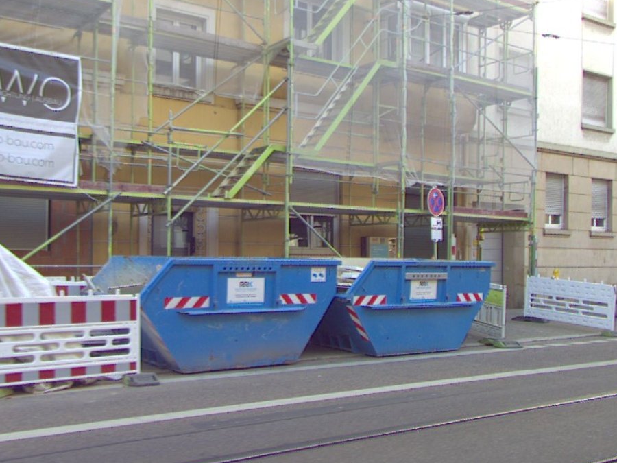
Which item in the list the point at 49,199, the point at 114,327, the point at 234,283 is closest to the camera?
the point at 234,283

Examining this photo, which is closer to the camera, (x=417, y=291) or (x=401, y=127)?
(x=417, y=291)

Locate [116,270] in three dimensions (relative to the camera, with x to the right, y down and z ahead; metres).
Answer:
(-2.97, 0.58, 10.09)

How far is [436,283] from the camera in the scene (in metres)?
12.2

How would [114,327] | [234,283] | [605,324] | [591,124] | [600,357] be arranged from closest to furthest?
[234,283]
[114,327]
[600,357]
[605,324]
[591,124]

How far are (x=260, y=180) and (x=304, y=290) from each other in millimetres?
3956

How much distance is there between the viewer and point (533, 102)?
70.9 feet

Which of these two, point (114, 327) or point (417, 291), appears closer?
point (114, 327)

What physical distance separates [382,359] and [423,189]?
19.0 feet

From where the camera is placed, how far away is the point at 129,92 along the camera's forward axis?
12921 millimetres

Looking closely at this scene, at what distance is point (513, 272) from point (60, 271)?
45.6 ft

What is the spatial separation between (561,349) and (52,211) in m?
9.02

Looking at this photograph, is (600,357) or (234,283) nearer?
(234,283)

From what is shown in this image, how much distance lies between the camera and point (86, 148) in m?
12.0

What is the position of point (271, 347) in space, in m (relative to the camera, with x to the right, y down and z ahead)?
(-0.56, 1.65, 9.98)

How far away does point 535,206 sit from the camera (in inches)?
850

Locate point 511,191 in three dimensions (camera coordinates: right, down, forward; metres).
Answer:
(5.70, -1.10, 20.86)

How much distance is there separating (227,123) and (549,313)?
9959mm

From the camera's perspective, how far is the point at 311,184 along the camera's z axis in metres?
16.0

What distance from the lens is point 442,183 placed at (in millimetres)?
15958

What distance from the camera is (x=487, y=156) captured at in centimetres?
1704

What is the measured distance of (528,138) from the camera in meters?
18.0

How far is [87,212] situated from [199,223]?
102 inches
